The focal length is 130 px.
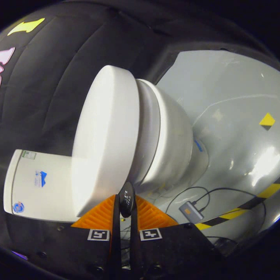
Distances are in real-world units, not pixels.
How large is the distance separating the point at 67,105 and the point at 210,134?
2.626 ft

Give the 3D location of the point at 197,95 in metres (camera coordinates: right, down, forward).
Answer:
(0.264, -0.228, 0.499)

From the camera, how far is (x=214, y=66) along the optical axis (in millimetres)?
404

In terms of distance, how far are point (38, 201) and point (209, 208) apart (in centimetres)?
54.9

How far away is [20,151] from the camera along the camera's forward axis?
364 millimetres

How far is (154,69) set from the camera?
736mm

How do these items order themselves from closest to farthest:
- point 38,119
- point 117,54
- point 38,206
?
point 38,206, point 117,54, point 38,119

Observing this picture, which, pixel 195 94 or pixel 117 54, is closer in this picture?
pixel 195 94

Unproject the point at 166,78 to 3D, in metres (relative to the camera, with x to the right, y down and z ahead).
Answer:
(0.173, -0.434, 0.696)

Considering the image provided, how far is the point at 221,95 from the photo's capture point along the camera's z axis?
0.387m

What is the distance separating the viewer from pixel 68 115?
29.58 inches

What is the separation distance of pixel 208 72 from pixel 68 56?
724mm

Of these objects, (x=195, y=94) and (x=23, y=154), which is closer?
(x=23, y=154)

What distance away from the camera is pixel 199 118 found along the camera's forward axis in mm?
453

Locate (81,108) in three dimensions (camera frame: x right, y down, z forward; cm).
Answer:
(-37.7, -24.9, 75.5)

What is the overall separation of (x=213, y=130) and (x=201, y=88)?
25.2cm

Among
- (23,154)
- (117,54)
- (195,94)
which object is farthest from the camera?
(117,54)

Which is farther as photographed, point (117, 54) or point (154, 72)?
point (154, 72)

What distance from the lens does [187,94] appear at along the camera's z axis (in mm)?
551

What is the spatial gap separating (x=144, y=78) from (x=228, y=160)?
0.745m

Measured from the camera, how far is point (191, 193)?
1.210ft

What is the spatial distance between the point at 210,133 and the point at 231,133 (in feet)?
0.267

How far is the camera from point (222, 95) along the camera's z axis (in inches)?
15.23
